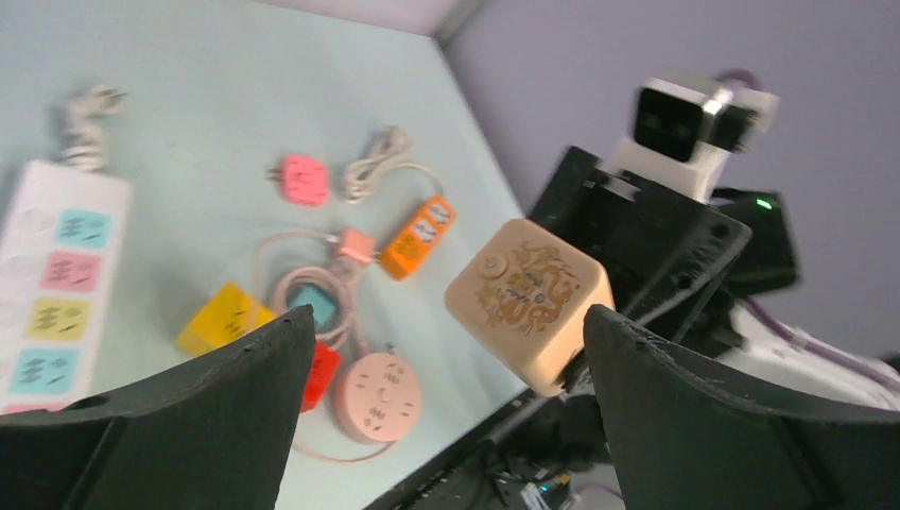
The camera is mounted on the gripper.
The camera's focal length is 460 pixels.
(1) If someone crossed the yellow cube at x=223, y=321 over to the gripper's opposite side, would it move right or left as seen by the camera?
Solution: Right.
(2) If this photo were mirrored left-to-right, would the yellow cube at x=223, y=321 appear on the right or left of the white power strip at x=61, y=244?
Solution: Left.
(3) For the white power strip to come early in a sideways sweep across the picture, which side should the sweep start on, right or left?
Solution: Left.
